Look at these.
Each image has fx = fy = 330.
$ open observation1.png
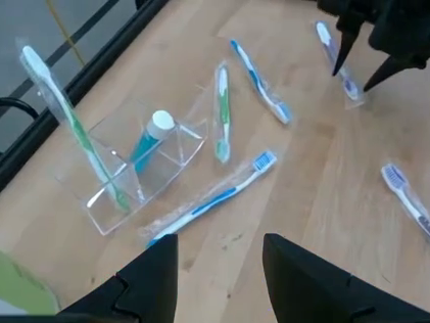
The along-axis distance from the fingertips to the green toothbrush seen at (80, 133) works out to 0.230 m.
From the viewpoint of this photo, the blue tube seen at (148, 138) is 0.339 m away.
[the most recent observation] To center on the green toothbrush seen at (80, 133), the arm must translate left.
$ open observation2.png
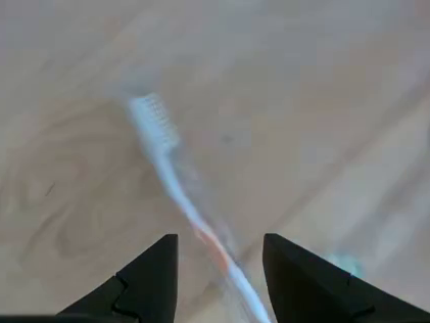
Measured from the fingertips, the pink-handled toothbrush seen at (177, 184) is 0.073 m away.
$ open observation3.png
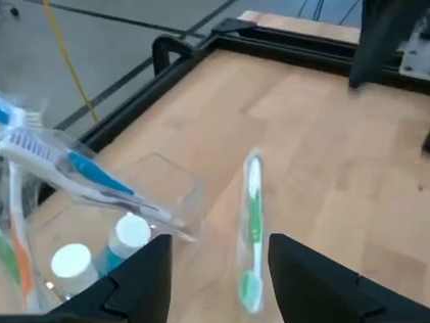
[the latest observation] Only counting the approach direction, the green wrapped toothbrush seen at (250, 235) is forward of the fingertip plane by 0.174 m.
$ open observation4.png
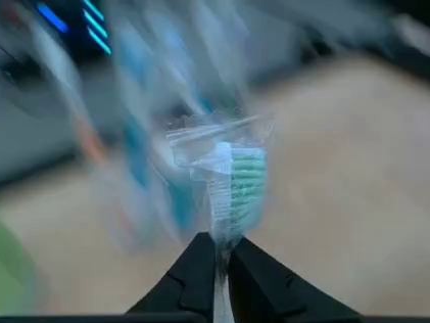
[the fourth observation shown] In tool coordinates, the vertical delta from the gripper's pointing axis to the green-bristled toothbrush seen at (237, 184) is 0.023 m up.
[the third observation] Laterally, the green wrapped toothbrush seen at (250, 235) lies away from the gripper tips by 0.046 m to the right.
